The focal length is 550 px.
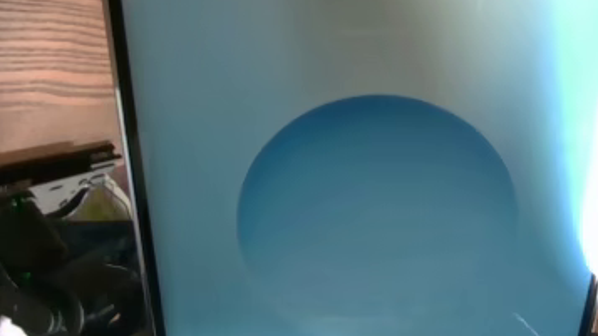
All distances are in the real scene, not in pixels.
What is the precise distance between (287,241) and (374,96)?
2.5 cm

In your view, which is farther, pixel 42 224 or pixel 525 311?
pixel 42 224

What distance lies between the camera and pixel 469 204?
2.92 inches

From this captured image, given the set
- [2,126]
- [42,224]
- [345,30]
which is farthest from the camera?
[42,224]

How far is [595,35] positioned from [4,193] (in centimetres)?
50.9

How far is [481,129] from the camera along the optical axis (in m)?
0.07

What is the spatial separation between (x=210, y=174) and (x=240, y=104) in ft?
0.04

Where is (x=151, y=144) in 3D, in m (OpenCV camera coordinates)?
(-0.020, -0.003, 0.077)

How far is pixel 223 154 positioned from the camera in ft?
0.25

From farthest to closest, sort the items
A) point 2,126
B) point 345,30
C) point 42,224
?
point 42,224 > point 2,126 > point 345,30

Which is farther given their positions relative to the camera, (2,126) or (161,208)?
(2,126)

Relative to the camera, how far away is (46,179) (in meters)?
0.53

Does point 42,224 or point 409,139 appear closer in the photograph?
point 409,139

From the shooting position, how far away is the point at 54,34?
386mm

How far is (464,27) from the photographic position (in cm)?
6.6

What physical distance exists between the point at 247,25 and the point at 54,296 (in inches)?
17.01

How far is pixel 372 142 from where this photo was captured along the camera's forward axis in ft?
0.24

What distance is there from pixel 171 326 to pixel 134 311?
407 mm

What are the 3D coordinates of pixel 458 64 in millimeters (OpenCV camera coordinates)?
(20, -13, 68)

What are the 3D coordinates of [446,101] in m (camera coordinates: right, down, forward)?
(0.019, -0.009, 0.069)

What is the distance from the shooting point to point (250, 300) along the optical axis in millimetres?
83

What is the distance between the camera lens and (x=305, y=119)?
73 millimetres
